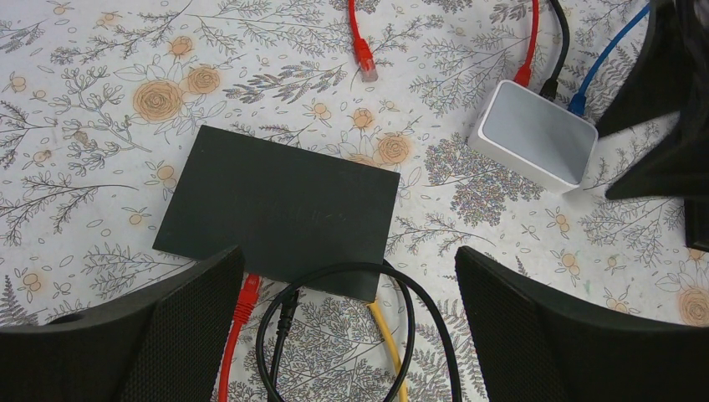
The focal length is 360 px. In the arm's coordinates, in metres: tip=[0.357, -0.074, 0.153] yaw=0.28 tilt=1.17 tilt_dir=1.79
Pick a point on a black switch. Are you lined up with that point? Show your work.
Black switch: at (280, 209)
Going straight down, the gripper lands at: (334, 274)
Error right in the picture ≈ -0.040 m
Error up in the picture ≈ 0.047 m
Picture right, in the arm's axes = (cos(yaw), sin(yaw)) = (cos(0.28), sin(0.28)) = (0.961, 0.276)
Picture up, in the arm's axes = (-sin(yaw), cos(yaw)) = (-0.276, 0.961)
Move = error right · picture right + error up · picture up = -0.040 · (0.961, 0.276) + 0.047 · (-0.276, 0.961) = (-0.051, 0.034) m
Target = tip + move = (0.357, -0.074) + (-0.051, 0.034) = (0.306, -0.040) m
Distance to move = √((-0.051)² + 0.034²) = 0.061 m
Lined up (within 0.02 m)? 0.061 ≥ 0.02, so no
